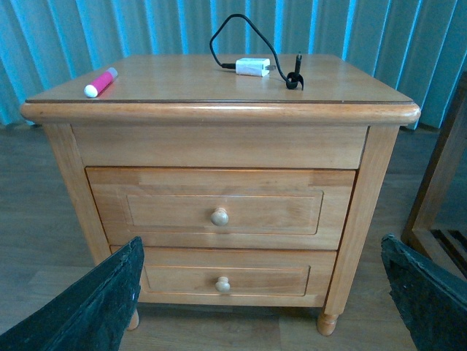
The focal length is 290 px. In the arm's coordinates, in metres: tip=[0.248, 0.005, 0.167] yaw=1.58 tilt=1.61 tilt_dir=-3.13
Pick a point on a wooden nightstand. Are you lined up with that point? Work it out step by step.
Wooden nightstand: pixel (220, 142)
Spot straight below the gripper: below the picture
Offset right in the picture ≈ -0.029 m
Offset up in the picture ≈ 0.269 m
Picture right, in the arm's axes = (cos(yaw), sin(yaw)) = (cos(1.58), sin(1.58)) = (-0.009, 1.000)
Picture up, in the arm's axes = (-sin(yaw), cos(yaw)) = (-1.000, -0.009)
Move = offset right × picture right + offset up × picture up = -0.029 × (-0.009, 1.000) + 0.269 × (-1.000, -0.009) = (-0.269, -0.031) m
Target = tip + move = (0.248, 0.005) + (-0.269, -0.031) = (-0.021, -0.026) m
Length of the move = √((-0.269)² + (-0.031)²) = 0.271 m
Lined up (within 0.02 m)? 0.271 ≥ 0.02, so no
